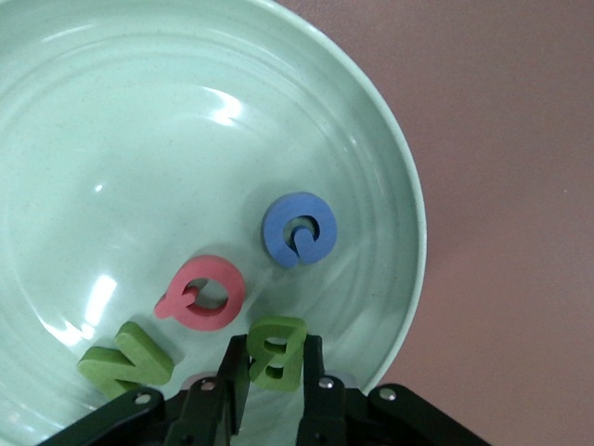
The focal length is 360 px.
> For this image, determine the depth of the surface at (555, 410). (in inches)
I'd say 8.1 in.
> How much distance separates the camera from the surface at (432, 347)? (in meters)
I'd say 0.185 m.
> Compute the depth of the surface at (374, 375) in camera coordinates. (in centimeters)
It's roughly 15.4 cm from the lens.
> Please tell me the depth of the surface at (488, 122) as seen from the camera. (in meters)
0.158 m.
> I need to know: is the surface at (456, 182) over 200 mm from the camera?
no
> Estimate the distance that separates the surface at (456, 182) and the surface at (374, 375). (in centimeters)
It comes to 9.4 cm.
